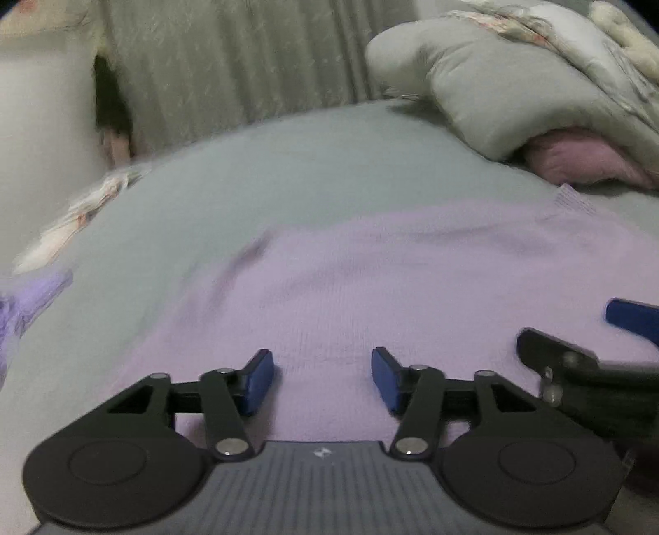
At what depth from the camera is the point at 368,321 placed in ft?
0.605

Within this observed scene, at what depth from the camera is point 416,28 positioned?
0.563 m

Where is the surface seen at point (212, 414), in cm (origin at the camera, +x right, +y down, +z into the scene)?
(-2.9, 3.5, 7.3)

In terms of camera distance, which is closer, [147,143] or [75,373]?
[75,373]

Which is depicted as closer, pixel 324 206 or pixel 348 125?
pixel 324 206

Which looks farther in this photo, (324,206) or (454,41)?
(454,41)

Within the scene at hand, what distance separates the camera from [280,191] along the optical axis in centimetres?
40.5

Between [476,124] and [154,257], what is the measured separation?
55.2 cm

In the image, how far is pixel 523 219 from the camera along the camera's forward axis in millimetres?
235

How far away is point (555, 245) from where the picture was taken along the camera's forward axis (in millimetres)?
208

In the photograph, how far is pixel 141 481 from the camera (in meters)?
0.042

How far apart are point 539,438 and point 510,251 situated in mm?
202

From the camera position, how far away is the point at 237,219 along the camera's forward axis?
0.356 metres

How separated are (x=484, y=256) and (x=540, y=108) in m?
0.325

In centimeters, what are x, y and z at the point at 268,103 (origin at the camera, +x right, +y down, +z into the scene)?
(-40.2, -133.5, 194.8)

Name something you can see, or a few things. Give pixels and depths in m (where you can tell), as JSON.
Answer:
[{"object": "bundled grey quilt", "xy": [515, 91], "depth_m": 0.341}, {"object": "lilac knit garment", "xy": [371, 280], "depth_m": 0.217}, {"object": "grey bed sheet", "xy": [255, 181], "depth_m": 0.458}, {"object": "floral fabric", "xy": [82, 214], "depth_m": 0.624}, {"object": "purple cloth", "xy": [25, 305]}]

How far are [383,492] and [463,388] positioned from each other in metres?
0.054

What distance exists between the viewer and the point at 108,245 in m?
0.390
